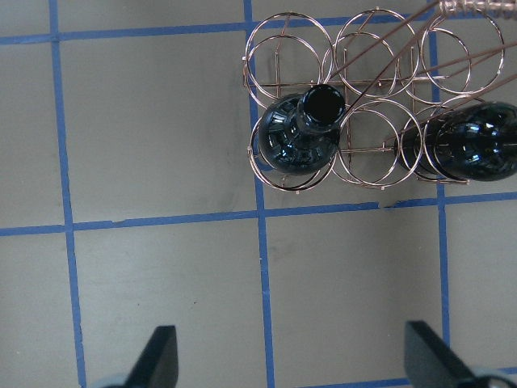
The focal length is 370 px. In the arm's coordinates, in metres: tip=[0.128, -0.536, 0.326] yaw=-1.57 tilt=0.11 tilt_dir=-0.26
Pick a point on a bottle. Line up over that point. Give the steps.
Bottle: at (300, 125)
Going straight down, the gripper lands at: (263, 243)
Gap right in the picture ≈ 0.019 m
Gap up in the picture ≈ 0.106 m
Picture right, in the arm's axes = (cos(yaw), sin(yaw)) = (cos(-1.57), sin(-1.57)) = (0.001, -1.000)
Picture up, in the arm's axes = (-sin(yaw), cos(yaw)) = (1.000, 0.001)
Move = gap right × picture right + gap up × picture up = 0.019 × (0.001, -1.000) + 0.106 × (1.000, 0.001) = (0.106, -0.019) m
Goal = tip + move = (0.128, -0.536) + (0.106, -0.019) = (0.234, -0.555) m
Length of the move = √(0.106² + (-0.019)²) = 0.108 m
Already lined up (within 0.02 m)? 0.108 ≥ 0.02, so no
